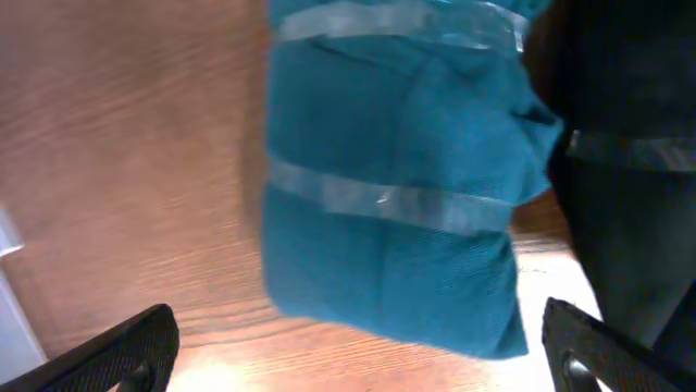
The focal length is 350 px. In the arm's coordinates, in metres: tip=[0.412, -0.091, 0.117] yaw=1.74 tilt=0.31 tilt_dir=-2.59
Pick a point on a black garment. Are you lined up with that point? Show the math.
Black garment: at (626, 66)
Going straight down, the gripper lands at: (361, 258)
Offset right in the image ≈ 0.098 m
Offset up in the image ≈ 0.077 m
Image right, in the arm's axes = (cos(yaw), sin(yaw)) = (cos(1.74), sin(1.74)) = (-0.168, 0.986)
Image up, in the arm's axes = (-sin(yaw), cos(yaw)) = (-0.986, -0.168)
Move = offset right × image right + offset up × image up = 0.098 × (-0.168, 0.986) + 0.077 × (-0.986, -0.168) = (-0.092, 0.084) m
Target = tip + move = (0.412, -0.091) + (-0.092, 0.084) = (0.320, -0.007) m
Distance to move = √((-0.092)² + 0.084²) = 0.125 m
Lined up (within 0.02 m)? 0.125 ≥ 0.02, so no
